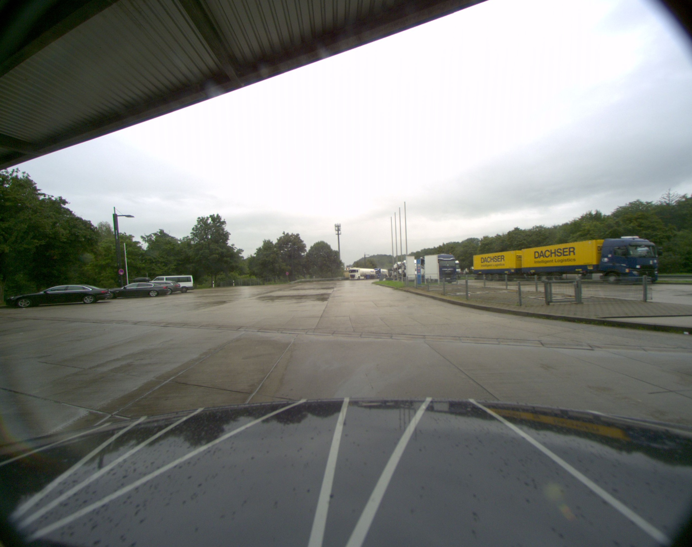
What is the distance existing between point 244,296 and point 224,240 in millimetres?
28056

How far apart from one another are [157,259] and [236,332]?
136ft

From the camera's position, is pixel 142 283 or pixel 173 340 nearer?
pixel 173 340

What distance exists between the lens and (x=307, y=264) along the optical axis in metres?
60.2

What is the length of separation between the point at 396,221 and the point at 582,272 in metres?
20.3

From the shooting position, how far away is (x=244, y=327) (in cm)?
788

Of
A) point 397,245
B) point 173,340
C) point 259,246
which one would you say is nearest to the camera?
point 173,340

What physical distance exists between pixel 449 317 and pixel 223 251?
41.6 metres

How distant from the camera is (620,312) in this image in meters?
7.61

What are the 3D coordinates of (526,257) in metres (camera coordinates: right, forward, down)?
(21.29, 28.85, -2.16)

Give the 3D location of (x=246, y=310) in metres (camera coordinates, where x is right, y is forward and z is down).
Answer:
(-5.05, 12.09, 1.69)

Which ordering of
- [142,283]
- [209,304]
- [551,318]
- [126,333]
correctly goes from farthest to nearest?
[142,283]
[209,304]
[126,333]
[551,318]

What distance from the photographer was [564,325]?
271 inches

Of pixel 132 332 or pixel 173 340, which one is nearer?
pixel 173 340

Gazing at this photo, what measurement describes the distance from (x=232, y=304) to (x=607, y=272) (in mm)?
31006

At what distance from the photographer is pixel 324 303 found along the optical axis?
13710 millimetres

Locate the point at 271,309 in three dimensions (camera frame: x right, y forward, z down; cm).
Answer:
(-365, 1169, 162)

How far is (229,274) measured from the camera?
49.2m

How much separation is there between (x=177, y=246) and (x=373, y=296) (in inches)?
1547

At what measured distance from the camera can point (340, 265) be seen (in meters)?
66.8

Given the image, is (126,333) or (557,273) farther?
(557,273)

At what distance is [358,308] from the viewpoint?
11.9 m

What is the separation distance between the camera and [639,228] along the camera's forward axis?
108 feet
